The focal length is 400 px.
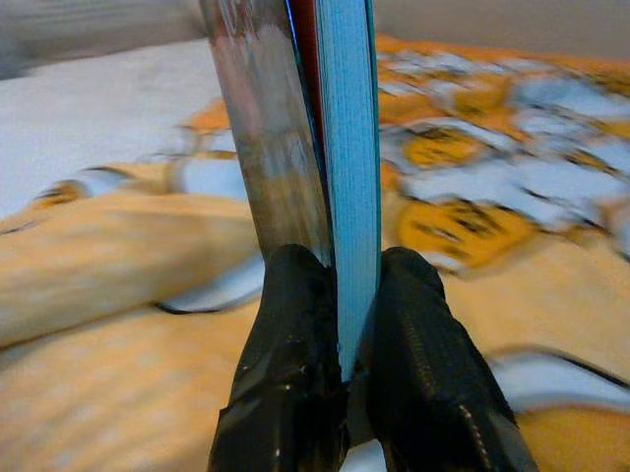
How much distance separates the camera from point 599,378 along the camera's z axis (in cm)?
22.2

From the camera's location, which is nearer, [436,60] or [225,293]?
[225,293]

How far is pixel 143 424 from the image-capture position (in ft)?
0.73

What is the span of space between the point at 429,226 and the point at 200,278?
0.663ft

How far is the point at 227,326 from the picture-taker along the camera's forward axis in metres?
0.28

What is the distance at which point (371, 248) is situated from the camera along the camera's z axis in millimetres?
71

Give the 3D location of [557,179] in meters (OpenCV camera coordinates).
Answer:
(0.255, -0.057, 0.420)

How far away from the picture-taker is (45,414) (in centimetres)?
23.8

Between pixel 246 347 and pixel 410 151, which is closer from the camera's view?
pixel 246 347

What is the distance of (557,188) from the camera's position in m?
0.41

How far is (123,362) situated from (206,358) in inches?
2.15

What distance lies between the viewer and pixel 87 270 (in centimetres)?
28.5

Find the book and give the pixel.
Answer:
(315, 147)

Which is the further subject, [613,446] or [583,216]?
[583,216]

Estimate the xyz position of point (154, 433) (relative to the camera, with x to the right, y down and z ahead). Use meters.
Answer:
(-0.089, 0.110, 0.219)

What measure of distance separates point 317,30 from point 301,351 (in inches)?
2.06

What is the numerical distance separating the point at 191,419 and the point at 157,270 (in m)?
0.12

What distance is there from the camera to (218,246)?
0.32 meters
